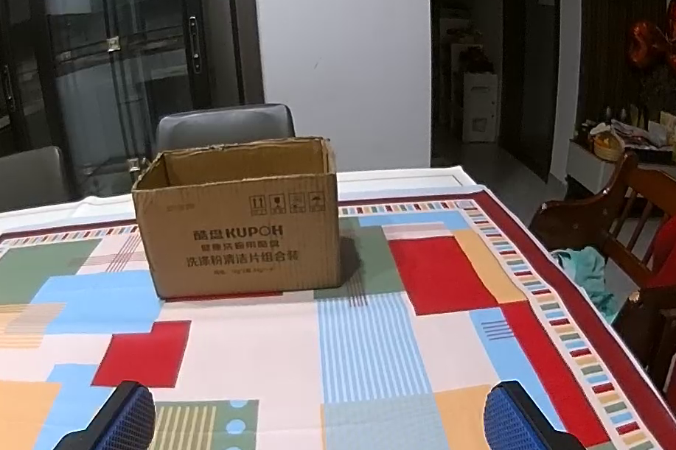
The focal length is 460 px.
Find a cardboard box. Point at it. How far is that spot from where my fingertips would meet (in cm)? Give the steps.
Where the fingertips would meet: at (323, 379), depth ≈ 12.9 cm
Cardboard box: at (245, 217), depth ≈ 49.5 cm
Forward = object depth - fingertip depth = 49.5 - 12.9 = 36.6 cm
Right of the fingertips ≈ -8.3 cm
Down from the fingertips ≈ -7.7 cm
Straight-line distance = √(forward² + right² + down²) = √(36.6² + (-8.3)² + (-7.7)²) = 38.3 cm
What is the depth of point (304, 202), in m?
0.490
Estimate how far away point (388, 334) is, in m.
0.472
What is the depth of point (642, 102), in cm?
213.1
